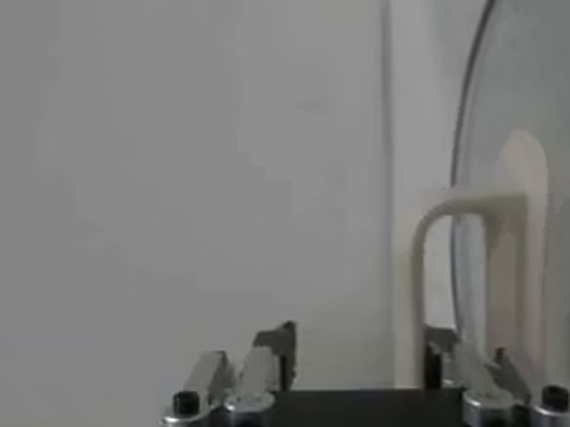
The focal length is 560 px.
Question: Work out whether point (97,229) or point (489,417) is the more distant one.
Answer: point (97,229)

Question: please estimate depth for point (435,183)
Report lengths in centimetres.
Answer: 36.8

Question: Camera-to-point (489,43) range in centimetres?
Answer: 25.1

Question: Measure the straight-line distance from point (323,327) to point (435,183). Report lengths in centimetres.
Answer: 23.3

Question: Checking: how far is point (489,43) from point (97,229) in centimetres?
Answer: 39.2

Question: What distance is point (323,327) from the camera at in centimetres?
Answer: 54.9

